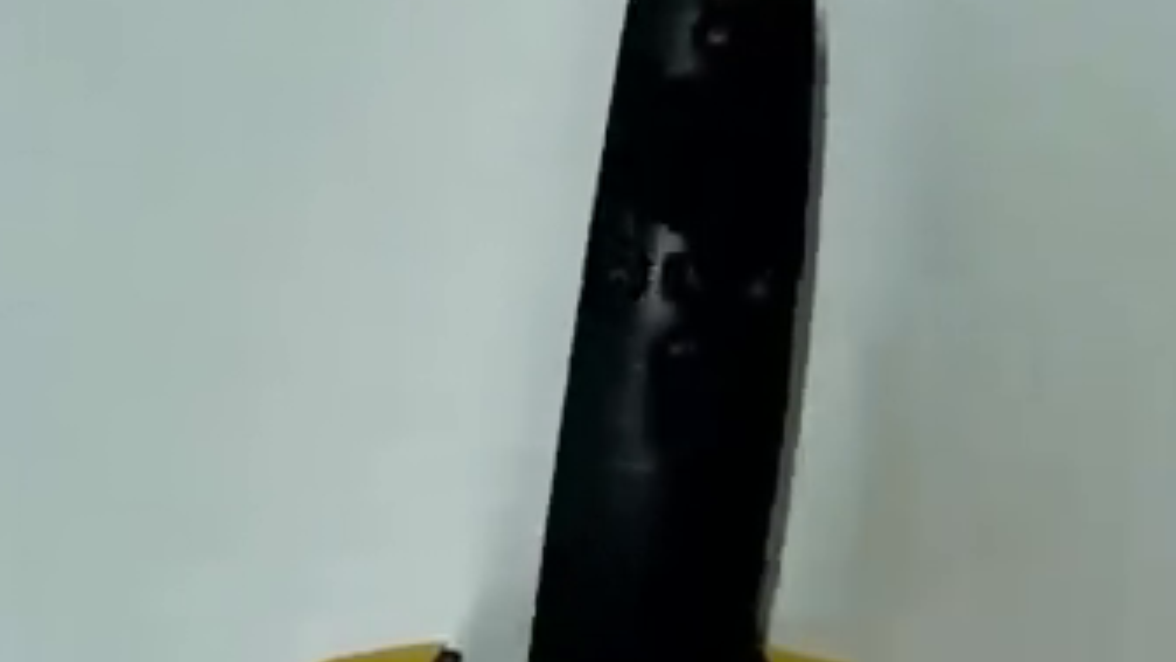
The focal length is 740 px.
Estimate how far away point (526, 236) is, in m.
0.149
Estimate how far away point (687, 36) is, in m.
0.134
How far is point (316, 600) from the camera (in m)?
0.139
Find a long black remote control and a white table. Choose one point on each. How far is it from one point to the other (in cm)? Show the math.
Long black remote control: pixel (673, 348), depth ≈ 12.0 cm
White table: pixel (159, 257), depth ≈ 16.1 cm
Gap across the image ≈ 12.5 cm
Depth gap = 16.1 − 12.0 = 4.1 cm
Total distance = √(gap across the image² + depth gap²) = √(12.5² + 4.1²) = 13.2 cm
